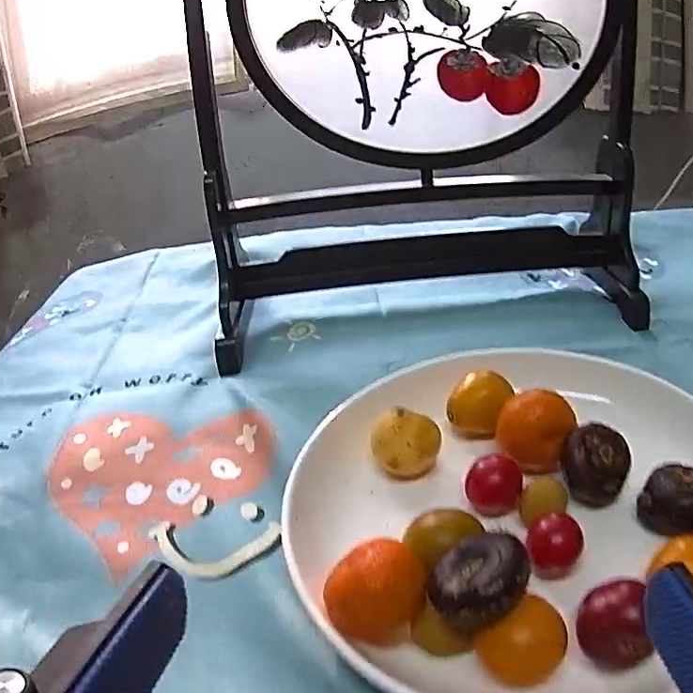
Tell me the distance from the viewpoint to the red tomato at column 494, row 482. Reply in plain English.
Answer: Maybe 11.5 inches.
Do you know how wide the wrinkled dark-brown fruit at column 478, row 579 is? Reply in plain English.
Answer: Around 1.6 inches across.
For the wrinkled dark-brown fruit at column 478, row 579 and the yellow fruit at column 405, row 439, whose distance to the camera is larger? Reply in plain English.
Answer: The yellow fruit, by depth.
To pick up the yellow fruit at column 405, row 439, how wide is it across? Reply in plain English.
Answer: 1.5 inches or so.
